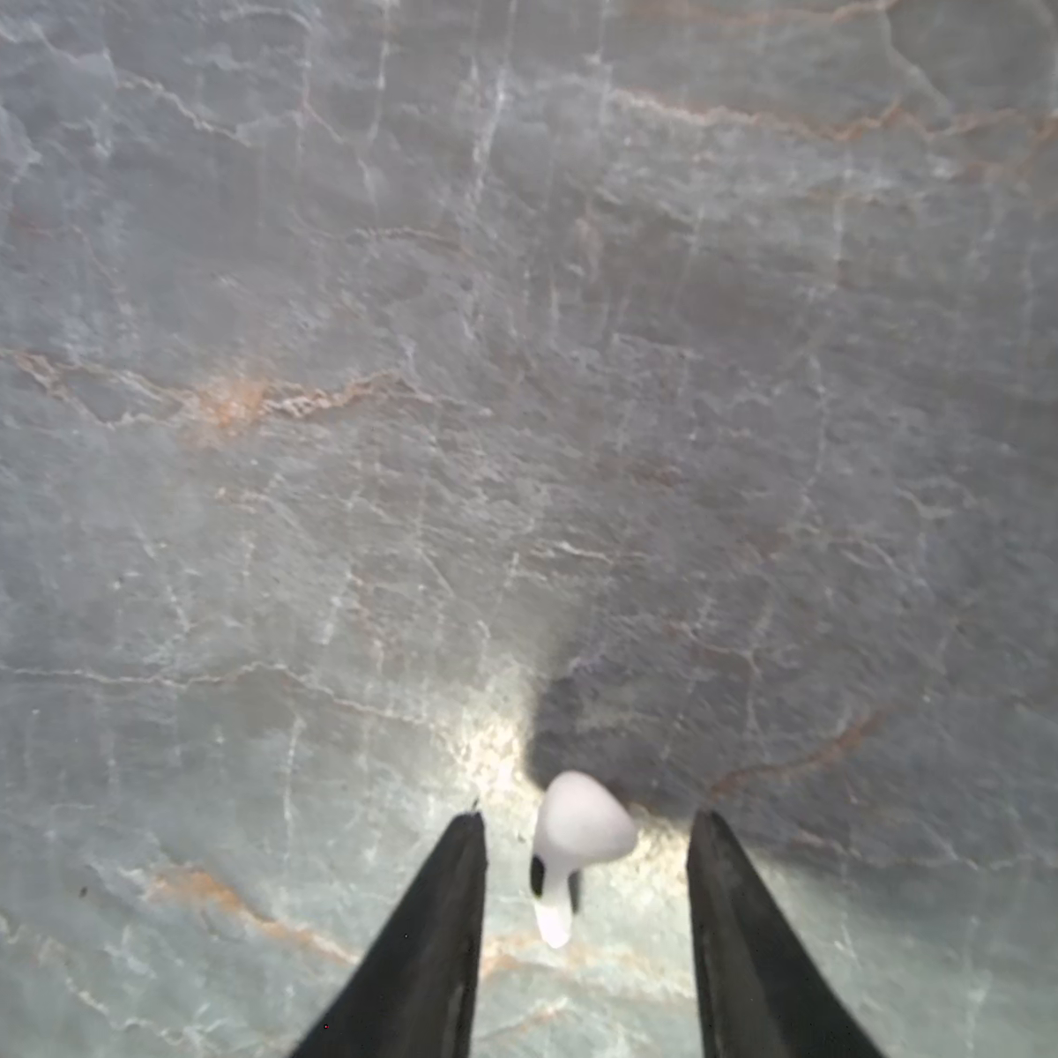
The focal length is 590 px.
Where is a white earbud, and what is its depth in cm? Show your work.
Location: (583, 830)
Opposite edges: (532, 899), (609, 791)
Size in the image = sqrt((609 - 532)^2 + (899 - 791)^2) = 133 px
Real size ≈ 2.3 cm
Depth = focal length * real size / size in the image = 590 * 2.3 / 133 = 10.2 cm
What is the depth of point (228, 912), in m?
0.130
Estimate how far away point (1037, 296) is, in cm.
8.4
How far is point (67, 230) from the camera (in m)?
0.118
